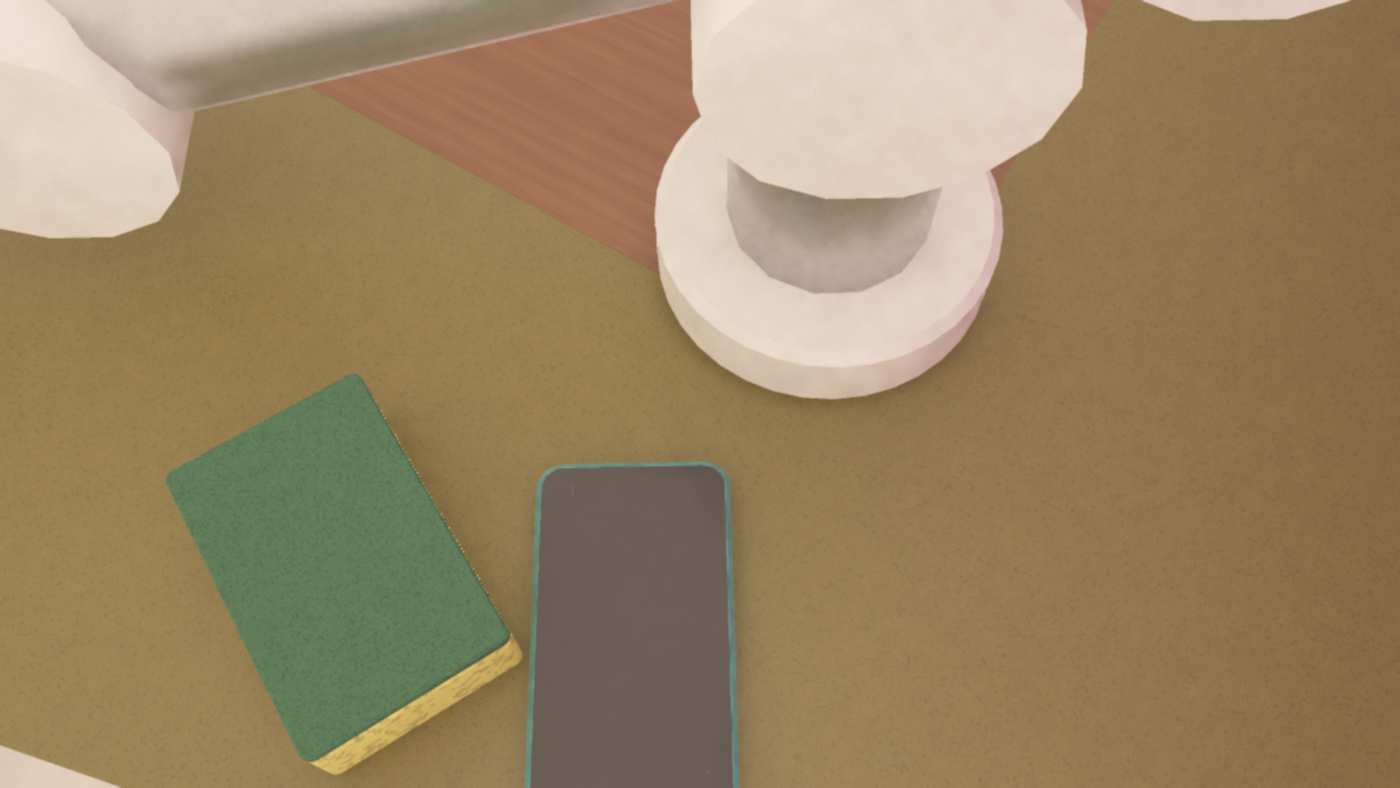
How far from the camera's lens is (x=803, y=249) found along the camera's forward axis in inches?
16.56

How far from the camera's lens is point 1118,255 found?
1.608 ft

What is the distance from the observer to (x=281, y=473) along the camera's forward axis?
0.418 meters

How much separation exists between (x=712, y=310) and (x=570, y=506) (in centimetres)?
8.7

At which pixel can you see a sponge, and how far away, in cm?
[341, 575], 40.2 cm

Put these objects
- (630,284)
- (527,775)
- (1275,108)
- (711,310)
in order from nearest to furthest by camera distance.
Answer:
1. (527,775)
2. (711,310)
3. (630,284)
4. (1275,108)

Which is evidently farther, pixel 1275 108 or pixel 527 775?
pixel 1275 108

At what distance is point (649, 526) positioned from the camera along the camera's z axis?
0.436 meters

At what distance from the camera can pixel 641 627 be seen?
0.421 meters

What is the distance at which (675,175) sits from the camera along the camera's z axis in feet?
1.528

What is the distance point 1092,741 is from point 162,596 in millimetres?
325

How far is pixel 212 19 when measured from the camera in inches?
13.87

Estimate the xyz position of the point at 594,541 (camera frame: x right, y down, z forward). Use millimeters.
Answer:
(-37, 52, 434)

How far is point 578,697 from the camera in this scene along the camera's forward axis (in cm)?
41.1

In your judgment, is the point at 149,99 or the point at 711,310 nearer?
the point at 149,99

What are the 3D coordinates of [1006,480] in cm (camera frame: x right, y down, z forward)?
(11.2, 3.2, 45.1)

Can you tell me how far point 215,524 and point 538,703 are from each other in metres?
0.123

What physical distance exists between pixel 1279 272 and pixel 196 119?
449mm
